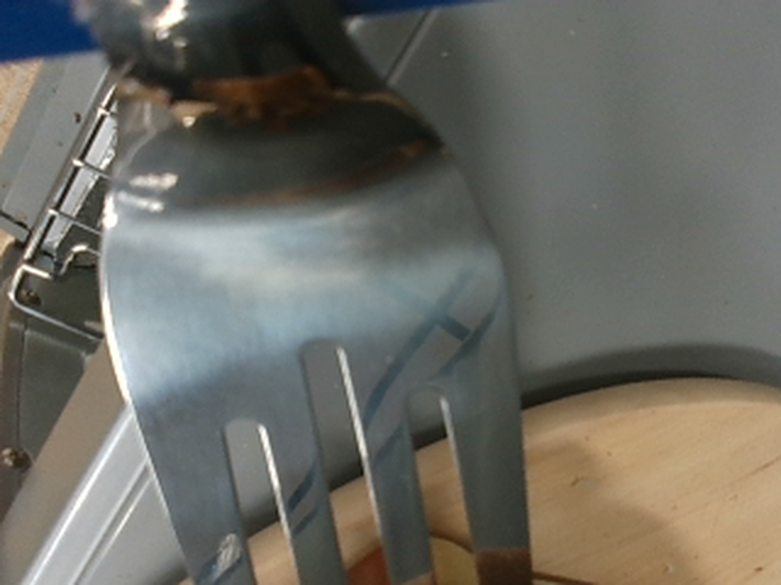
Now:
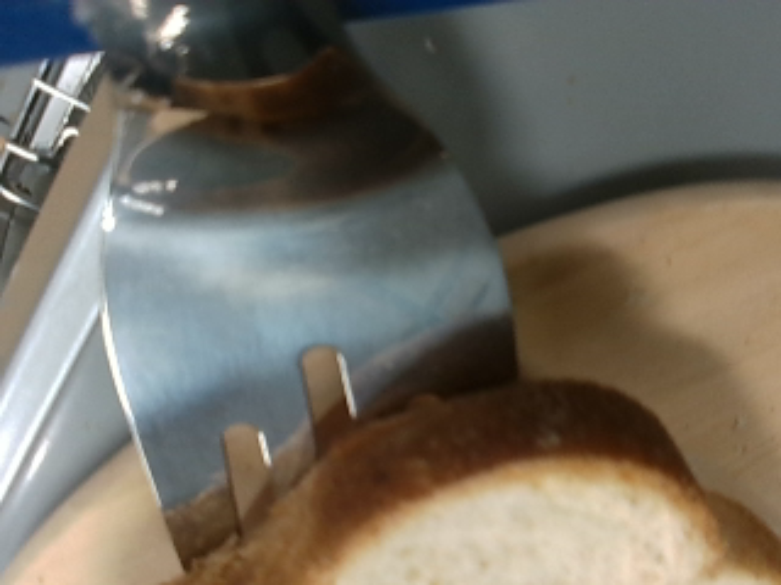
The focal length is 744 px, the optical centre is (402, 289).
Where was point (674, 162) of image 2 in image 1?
[615, 354]
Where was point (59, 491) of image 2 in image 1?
out of view
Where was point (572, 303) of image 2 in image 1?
[529, 487]
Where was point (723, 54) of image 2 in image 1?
[653, 274]
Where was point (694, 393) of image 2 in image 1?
[632, 549]
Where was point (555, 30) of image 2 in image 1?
[514, 262]
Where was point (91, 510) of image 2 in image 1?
out of view
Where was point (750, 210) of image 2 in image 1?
[674, 412]
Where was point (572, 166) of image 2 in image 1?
[529, 361]
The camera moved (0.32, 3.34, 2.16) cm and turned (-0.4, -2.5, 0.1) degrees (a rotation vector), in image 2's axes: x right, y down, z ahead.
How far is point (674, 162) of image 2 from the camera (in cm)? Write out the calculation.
In image 1: (615, 354)
Lens distortion: small
Corrected for the turn = (615, 354) rotated by (0.4, 2.5, -0.1) degrees = (651, 349)
Shift in y = 349 − 162 = 187 px
Pixels from centre = 349 − 289 = 60 px
Depth = (focal length × move down − pixels from centre × move ahead) / shift = (744 × 3.34 − 60 × 2.16) / 187 = (2484.96 − 129.6) / 187 = 2355.36 / 187 = 12.6 cm
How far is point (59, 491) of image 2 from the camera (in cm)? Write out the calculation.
In image 1: out of view, so can't triangulate
Depth by eye ≈ 13.6 cm
